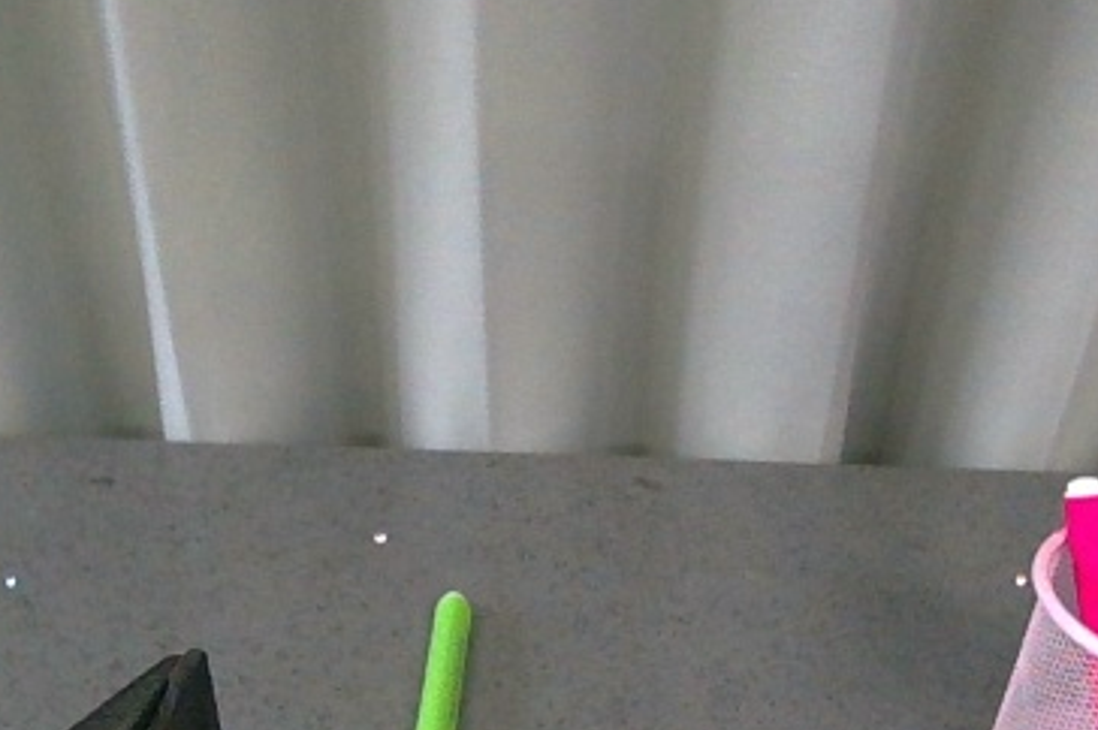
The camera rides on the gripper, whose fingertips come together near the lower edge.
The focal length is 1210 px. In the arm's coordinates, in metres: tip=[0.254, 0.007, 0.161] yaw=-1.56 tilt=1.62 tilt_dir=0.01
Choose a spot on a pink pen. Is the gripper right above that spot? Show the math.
Pink pen: pixel (1087, 502)
Going straight down, the gripper lands: below the image
Error right in the image ≈ 0.159 m
Error up in the image ≈ 0.257 m
Image right, in the arm's axes = (cos(yaw), sin(yaw)) = (cos(-1.56), sin(-1.56)) = (0.011, -1.000)
Image up, in the arm's axes = (-sin(yaw), cos(yaw)) = (1.000, 0.011)
Move = error right × image right + error up × image up = 0.159 × (0.011, -1.000) + 0.257 × (1.000, 0.011) = (0.259, -0.156) m
Goal = tip + move = (0.254, 0.007) + (0.259, -0.156) = (0.513, -0.149) m
Distance to move = √(0.259² + (-0.156)²) = 0.302 m
Lined up (within 0.02 m)? 0.302 ≥ 0.02, so no
